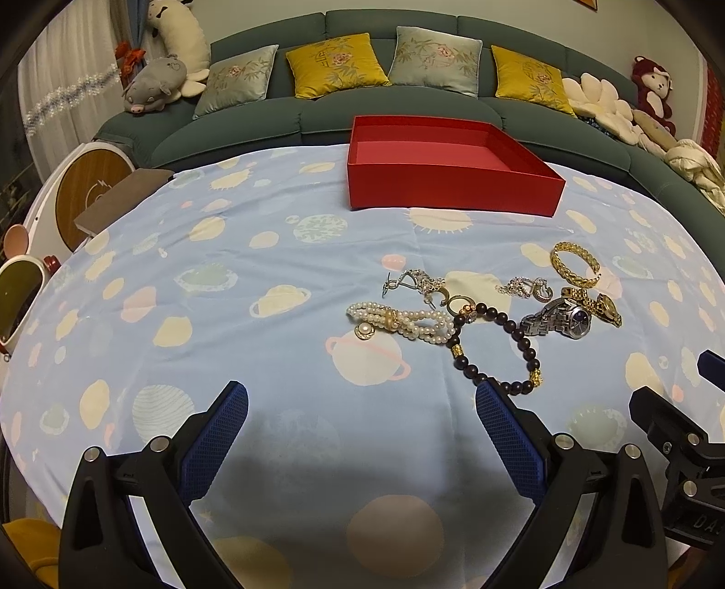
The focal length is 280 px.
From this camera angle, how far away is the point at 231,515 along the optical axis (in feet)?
0.330

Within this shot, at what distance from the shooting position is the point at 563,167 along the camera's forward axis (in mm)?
393

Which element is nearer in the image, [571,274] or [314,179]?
[571,274]

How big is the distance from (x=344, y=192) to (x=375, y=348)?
0.676ft

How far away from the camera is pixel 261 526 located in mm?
99

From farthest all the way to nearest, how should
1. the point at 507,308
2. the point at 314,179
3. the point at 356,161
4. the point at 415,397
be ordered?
1. the point at 356,161
2. the point at 314,179
3. the point at 507,308
4. the point at 415,397

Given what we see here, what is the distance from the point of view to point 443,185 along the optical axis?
256mm

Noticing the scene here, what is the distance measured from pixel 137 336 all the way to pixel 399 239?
0.245 metres

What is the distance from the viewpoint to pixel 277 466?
0.123m

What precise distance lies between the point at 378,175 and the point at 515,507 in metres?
0.276

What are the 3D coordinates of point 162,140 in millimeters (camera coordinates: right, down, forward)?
(-907, -715, 908)

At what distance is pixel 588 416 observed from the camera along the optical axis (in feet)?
0.403

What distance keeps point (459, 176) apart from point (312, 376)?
223 mm

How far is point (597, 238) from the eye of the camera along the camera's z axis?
0.804 feet

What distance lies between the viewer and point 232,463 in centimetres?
12.2

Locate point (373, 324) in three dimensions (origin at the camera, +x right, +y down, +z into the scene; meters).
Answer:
(0.007, 0.020, 0.183)

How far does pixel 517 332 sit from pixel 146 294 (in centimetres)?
31.8

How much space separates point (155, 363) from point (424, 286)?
0.210m

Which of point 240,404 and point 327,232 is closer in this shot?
point 240,404

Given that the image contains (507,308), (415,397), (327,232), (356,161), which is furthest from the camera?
(356,161)

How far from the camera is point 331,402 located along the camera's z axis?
148 mm

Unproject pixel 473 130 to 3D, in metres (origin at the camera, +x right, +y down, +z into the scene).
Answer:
(0.193, -0.289, 0.407)

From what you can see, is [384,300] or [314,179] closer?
[384,300]
